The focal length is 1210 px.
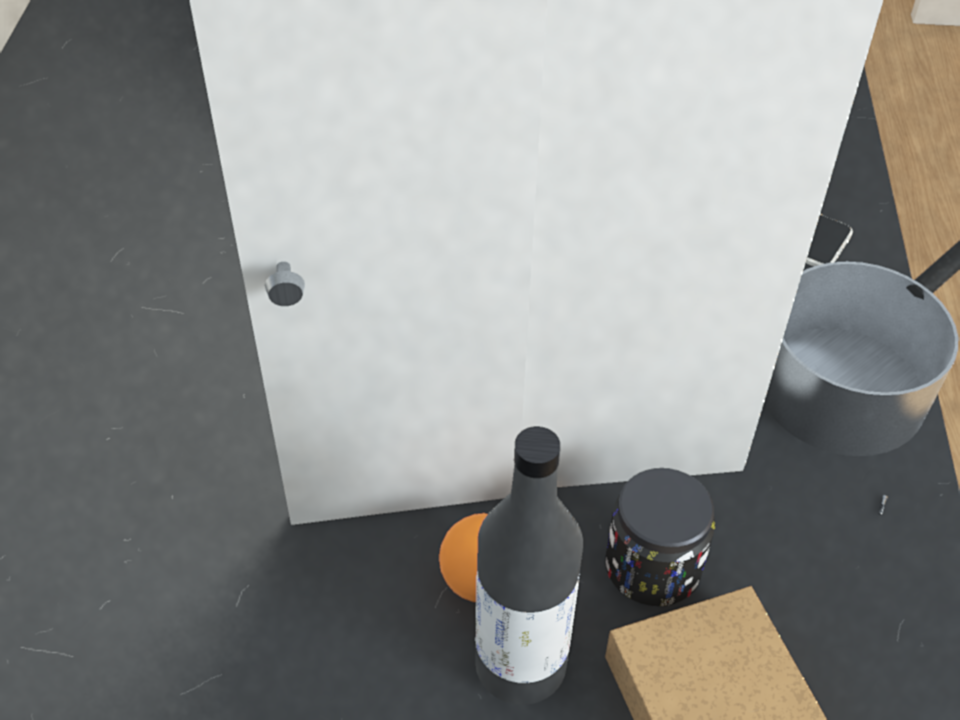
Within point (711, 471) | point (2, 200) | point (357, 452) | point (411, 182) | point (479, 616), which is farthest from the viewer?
point (2, 200)

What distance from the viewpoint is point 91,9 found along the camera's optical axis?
1634 mm

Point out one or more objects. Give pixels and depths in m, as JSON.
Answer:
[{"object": "pot", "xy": [863, 351], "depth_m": 1.238}, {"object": "jar", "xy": [660, 536], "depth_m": 0.979}]

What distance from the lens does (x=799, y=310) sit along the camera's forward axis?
1.225 meters

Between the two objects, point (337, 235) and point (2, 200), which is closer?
point (337, 235)

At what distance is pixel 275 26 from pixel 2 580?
59.9 centimetres

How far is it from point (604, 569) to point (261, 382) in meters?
0.391

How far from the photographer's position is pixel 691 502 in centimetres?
100.1

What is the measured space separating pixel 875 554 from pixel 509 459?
1.112ft

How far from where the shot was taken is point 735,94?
2.643 ft

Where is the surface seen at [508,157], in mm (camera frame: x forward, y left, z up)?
(812, -19, 136)

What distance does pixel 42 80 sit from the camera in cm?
153.0

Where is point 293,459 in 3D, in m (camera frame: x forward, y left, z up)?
(1.023, 0.157, -0.084)

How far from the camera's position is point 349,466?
41.04 inches

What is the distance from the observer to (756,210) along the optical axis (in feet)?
2.915

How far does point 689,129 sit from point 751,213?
0.100m

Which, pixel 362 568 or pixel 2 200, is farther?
pixel 2 200

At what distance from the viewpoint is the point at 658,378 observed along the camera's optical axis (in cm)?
102.4
